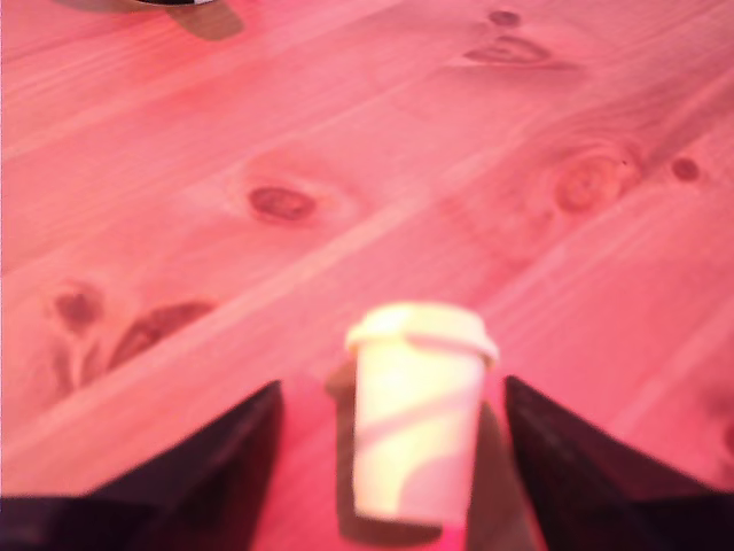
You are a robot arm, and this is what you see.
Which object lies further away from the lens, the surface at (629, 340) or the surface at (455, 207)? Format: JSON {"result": "surface at (455, 207)"}
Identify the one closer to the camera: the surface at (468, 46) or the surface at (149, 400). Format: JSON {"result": "surface at (149, 400)"}
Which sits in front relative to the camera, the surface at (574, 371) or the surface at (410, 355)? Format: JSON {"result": "surface at (410, 355)"}
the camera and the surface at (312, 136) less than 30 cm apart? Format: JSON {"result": true}
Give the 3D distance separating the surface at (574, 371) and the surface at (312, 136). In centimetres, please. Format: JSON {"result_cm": 12.0}
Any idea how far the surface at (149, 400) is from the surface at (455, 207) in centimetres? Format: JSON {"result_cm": 11.1}
